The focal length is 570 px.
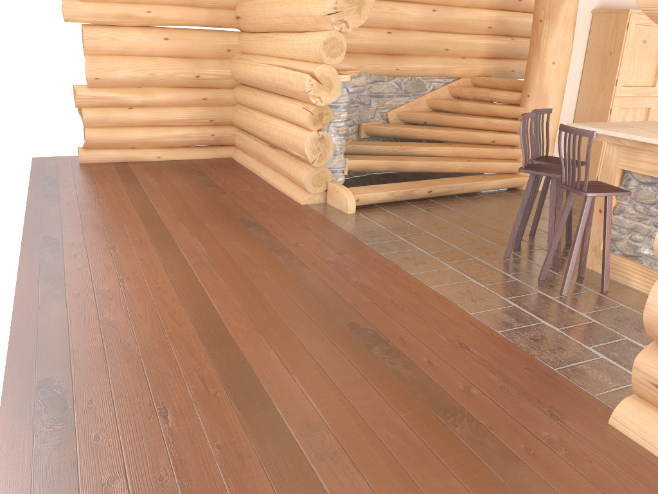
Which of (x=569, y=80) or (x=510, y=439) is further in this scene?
(x=569, y=80)

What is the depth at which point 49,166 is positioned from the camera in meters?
8.28

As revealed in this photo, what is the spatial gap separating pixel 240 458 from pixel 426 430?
37.6 inches

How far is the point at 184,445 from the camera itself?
274 centimetres

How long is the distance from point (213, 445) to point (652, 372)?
221 centimetres

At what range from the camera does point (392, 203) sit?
7.10m

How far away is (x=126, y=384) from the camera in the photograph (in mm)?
3203

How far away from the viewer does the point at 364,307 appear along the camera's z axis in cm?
426

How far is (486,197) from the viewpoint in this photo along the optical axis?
7.56m

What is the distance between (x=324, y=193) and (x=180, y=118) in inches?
130

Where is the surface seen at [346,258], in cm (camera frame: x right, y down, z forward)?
(16, 11, 521)

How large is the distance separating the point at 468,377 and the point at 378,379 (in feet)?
1.80

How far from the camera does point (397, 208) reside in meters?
6.91

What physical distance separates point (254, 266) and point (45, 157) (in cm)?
564

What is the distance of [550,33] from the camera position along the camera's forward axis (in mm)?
7427

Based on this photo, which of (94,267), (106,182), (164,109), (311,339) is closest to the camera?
(311,339)

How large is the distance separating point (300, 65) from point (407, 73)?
2179mm

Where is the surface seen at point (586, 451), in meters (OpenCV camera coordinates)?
(1.27, 1.01, 2.81)

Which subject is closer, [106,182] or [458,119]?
[106,182]

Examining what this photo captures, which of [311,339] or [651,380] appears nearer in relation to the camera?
[651,380]

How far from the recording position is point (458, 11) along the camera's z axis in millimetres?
8284

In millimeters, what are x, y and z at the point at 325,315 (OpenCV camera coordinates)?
(-25, 494, 4111)

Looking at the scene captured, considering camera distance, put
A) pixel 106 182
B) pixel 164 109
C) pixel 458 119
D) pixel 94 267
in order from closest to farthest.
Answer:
pixel 94 267 → pixel 106 182 → pixel 458 119 → pixel 164 109
